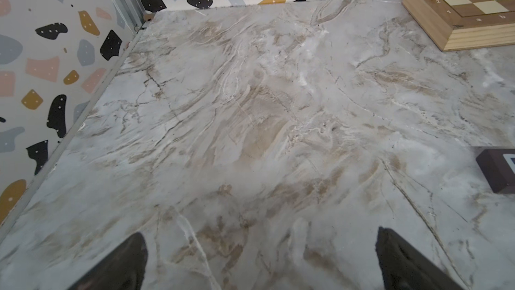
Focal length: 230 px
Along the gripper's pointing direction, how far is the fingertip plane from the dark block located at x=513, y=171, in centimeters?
7.1

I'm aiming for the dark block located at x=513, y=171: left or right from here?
right

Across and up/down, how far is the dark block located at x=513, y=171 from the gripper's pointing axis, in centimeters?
right 18.4, down 2.5

